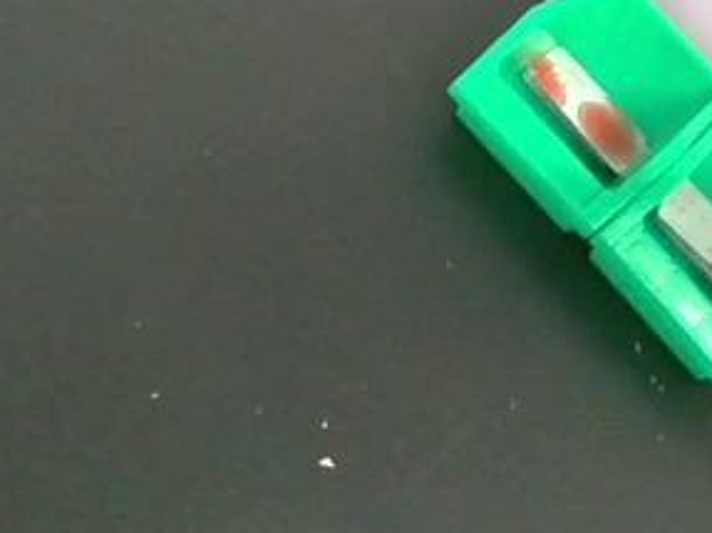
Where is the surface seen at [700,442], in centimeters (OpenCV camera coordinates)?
(19.6, 10.0, 55.7)

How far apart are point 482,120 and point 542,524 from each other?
23.5 centimetres

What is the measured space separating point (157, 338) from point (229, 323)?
0.036 meters

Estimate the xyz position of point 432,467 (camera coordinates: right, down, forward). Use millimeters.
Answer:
(35, 91, 441)

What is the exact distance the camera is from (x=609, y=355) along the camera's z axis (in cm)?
55.3

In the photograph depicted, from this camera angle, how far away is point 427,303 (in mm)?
497

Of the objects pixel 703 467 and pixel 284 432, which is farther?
pixel 703 467

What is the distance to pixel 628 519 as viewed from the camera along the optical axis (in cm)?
49.1

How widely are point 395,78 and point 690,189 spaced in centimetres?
23.6

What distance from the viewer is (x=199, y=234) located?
0.442 meters

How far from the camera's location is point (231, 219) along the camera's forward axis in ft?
1.499

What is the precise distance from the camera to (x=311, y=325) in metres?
0.448

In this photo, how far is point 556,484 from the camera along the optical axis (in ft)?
1.562

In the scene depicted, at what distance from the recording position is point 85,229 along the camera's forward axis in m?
0.409

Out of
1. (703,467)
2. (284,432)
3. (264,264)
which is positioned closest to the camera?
(284,432)

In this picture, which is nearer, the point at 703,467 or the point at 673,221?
the point at 703,467

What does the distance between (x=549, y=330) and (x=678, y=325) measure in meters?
0.077

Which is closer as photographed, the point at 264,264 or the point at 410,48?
the point at 264,264

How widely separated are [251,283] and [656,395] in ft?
0.838

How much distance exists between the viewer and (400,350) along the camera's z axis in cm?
46.9

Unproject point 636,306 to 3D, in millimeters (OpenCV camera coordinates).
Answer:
(165, 24, 579)

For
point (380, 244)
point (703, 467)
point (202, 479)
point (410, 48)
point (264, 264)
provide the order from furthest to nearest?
point (410, 48) > point (703, 467) > point (380, 244) > point (264, 264) > point (202, 479)

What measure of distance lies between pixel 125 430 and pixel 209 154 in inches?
6.17
